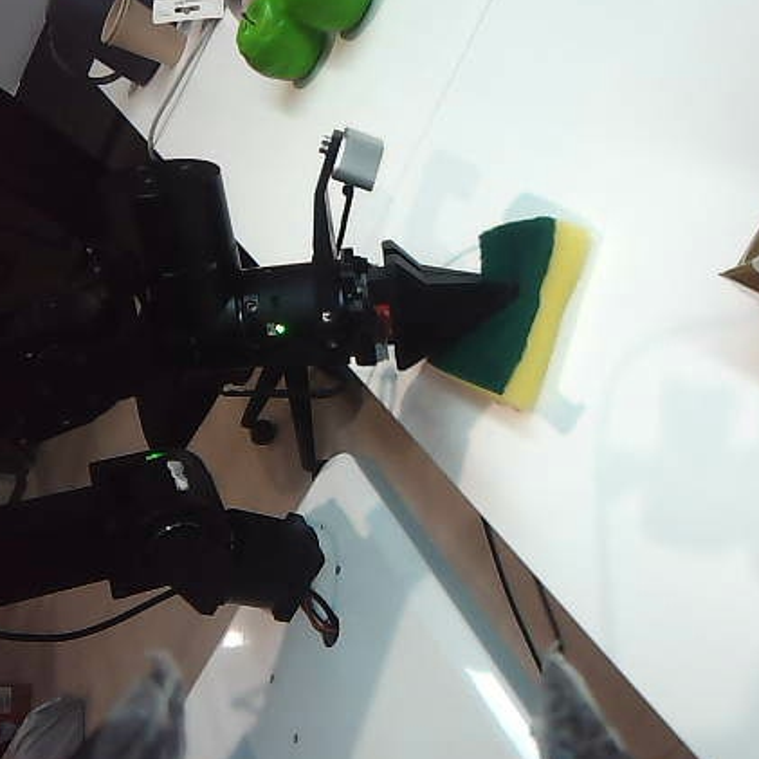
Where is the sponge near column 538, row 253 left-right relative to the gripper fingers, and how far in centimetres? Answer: right: 5.6 cm
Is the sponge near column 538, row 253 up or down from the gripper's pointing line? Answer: down
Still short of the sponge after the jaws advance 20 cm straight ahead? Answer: yes
